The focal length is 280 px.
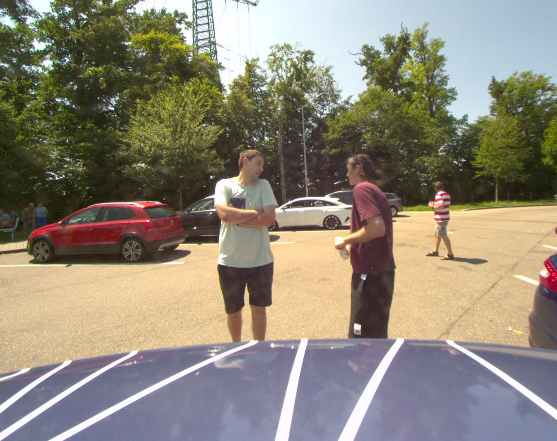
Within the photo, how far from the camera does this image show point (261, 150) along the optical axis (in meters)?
24.4

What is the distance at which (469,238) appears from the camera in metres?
9.12

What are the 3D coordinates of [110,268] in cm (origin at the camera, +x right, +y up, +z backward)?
(-406, -113, -754)

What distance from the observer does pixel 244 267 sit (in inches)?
90.8

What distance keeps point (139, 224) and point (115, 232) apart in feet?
1.88

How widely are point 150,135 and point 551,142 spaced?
3428 centimetres

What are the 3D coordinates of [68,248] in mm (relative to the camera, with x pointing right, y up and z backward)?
(-5076, -655, -7617)

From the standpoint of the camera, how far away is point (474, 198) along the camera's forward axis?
105 ft

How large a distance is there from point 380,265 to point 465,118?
143ft

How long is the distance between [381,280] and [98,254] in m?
7.48

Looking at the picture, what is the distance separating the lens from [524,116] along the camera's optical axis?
1324 inches

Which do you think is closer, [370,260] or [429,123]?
[370,260]

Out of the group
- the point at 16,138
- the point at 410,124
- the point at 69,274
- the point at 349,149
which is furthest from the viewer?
the point at 410,124

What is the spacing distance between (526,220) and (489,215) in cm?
322

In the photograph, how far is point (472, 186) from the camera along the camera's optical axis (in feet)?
106

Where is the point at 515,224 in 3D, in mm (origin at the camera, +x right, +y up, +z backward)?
(10869, -200, -11957)

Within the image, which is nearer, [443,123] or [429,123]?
[429,123]

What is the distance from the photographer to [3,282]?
271 inches

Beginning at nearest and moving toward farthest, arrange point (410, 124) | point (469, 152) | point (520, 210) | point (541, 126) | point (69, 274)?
point (69, 274)
point (520, 210)
point (410, 124)
point (469, 152)
point (541, 126)

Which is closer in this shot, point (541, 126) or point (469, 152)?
point (469, 152)

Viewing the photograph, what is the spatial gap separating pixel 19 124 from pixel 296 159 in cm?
1993

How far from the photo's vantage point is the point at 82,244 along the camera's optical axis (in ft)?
24.7

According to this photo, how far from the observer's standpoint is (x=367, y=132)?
29.1 m
